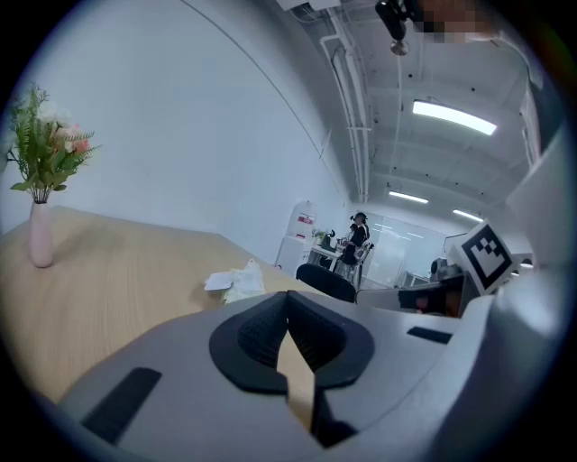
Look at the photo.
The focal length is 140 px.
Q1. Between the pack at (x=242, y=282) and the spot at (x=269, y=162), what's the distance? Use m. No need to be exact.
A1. Somewhere around 1.11 m.

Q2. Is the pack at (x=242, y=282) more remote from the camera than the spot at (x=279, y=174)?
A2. no

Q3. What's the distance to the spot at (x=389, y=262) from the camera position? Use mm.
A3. Around 3825 mm.

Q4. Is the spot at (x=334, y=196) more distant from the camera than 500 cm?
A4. no

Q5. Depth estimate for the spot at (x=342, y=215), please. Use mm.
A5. Its depth is about 3843 mm.

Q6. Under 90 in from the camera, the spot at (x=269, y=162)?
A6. yes

